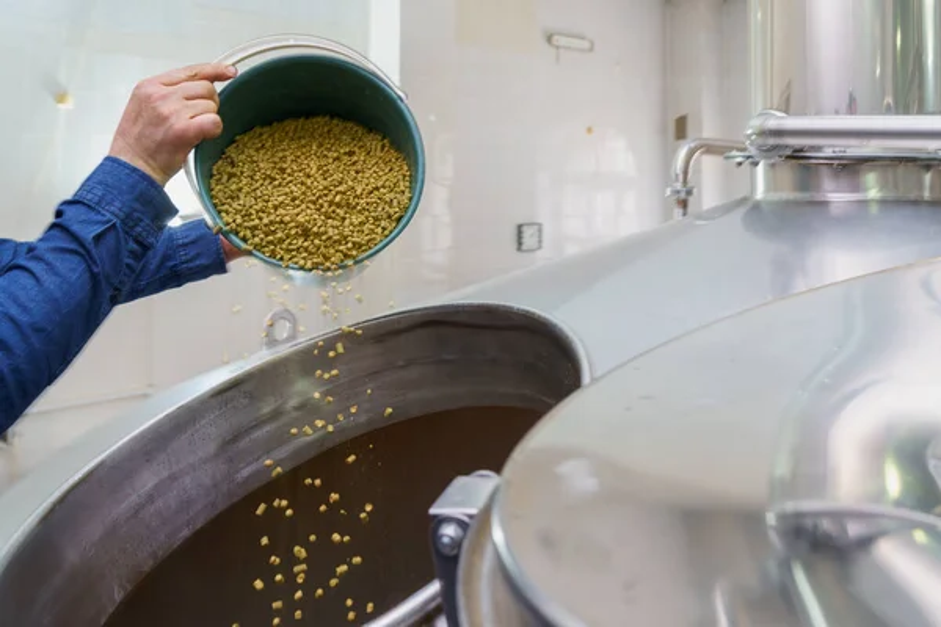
- What's the depth to the cuff of shirt at column 129, row 199?
[1] 0.604m
[2] 0.369m
[3] 0.989m
- 3
- What's the depth to the pile of malt pellet at column 311, row 190?
[1] 1.199m
[2] 0.401m
[3] 2.073m
[4] 0.694m
- 1
- What's the depth to the teal plastic bucket at column 306, row 99?
[1] 1.266m
[2] 0.740m
[3] 2.167m
[4] 3.708m
- 1
